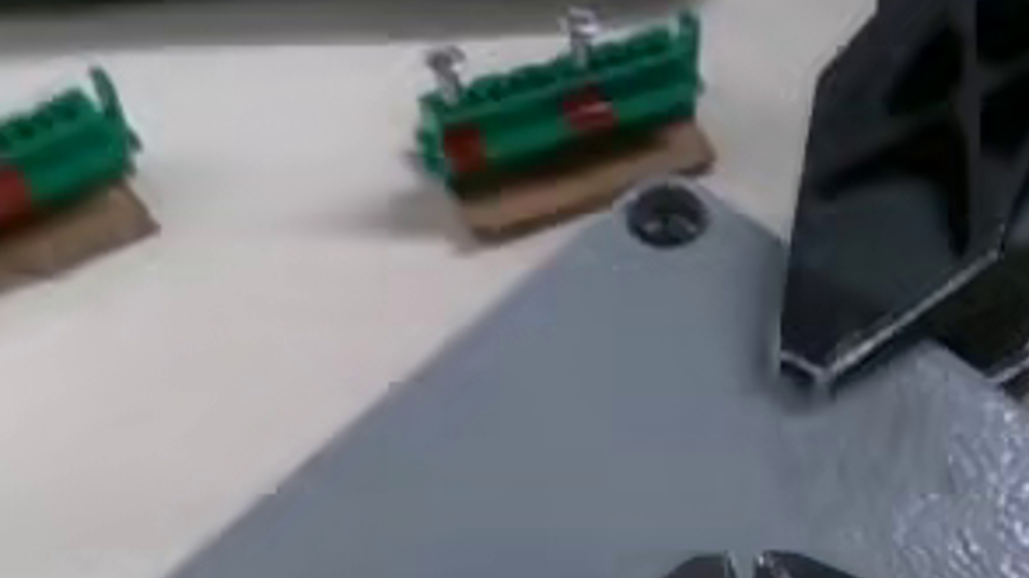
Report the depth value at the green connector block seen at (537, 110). Close to 8.4 in.
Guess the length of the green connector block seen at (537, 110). around 1.8 in
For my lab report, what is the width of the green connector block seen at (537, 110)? It's about 0.5 in across.
